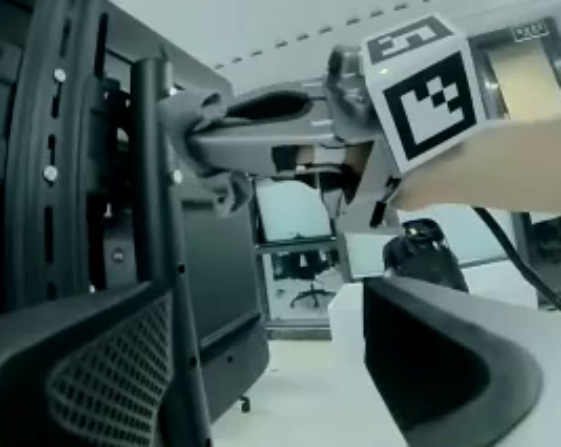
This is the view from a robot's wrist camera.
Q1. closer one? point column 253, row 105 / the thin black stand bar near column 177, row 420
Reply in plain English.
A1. Going with point column 253, row 105.

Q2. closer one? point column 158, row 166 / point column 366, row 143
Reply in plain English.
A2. Going with point column 366, row 143.

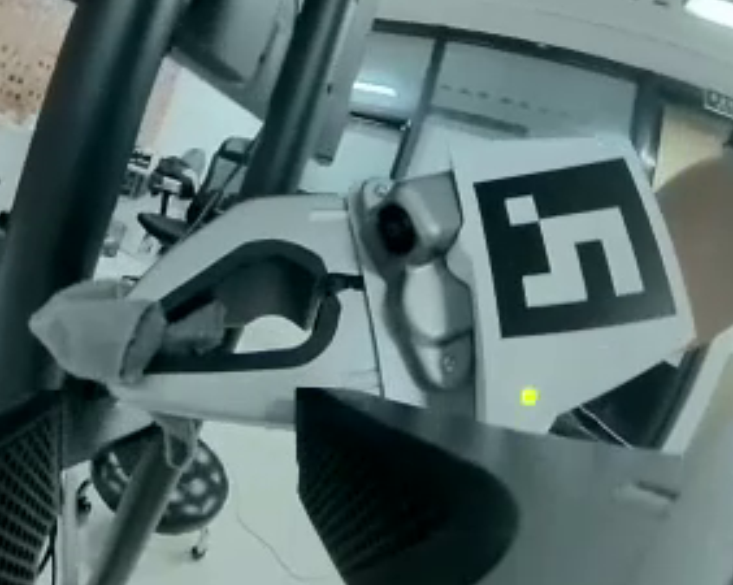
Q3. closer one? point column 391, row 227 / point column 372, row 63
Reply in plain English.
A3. Going with point column 391, row 227.

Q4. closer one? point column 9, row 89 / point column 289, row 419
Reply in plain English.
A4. Going with point column 289, row 419.

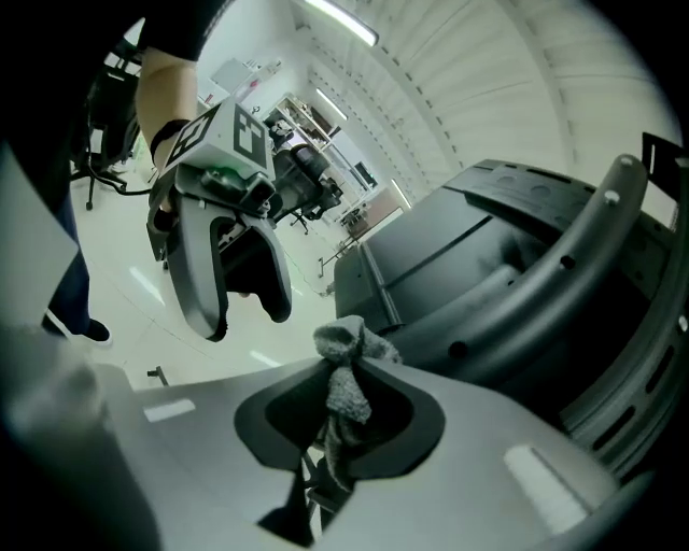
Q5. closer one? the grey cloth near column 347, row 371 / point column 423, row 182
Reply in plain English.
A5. Going with the grey cloth near column 347, row 371.

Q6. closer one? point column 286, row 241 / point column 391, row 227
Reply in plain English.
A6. Going with point column 391, row 227.

